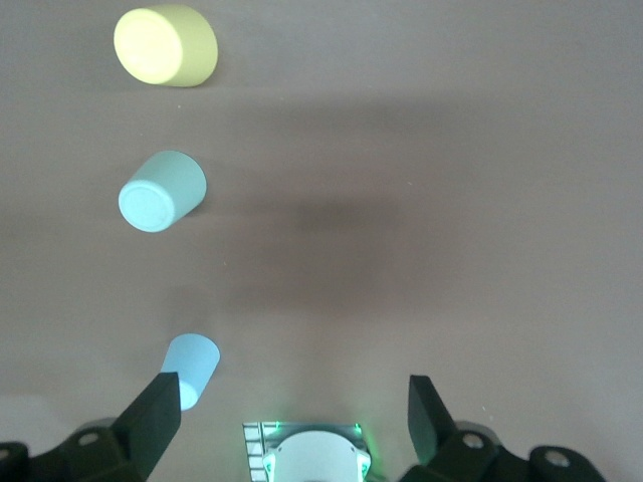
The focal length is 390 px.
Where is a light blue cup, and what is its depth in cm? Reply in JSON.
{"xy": [168, 186], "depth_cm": 39.1}
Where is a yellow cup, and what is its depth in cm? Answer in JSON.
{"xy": [166, 45], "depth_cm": 32.1}
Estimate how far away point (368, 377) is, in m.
0.600
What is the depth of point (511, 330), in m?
0.557
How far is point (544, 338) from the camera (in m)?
0.563
